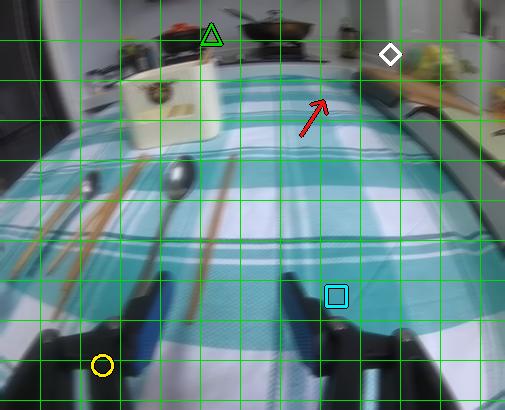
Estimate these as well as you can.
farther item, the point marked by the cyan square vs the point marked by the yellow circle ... the point marked by the cyan square
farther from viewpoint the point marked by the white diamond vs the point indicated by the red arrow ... the point marked by the white diamond
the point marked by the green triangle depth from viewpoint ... 41.8 inches
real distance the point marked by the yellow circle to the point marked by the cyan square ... 6.0 inches
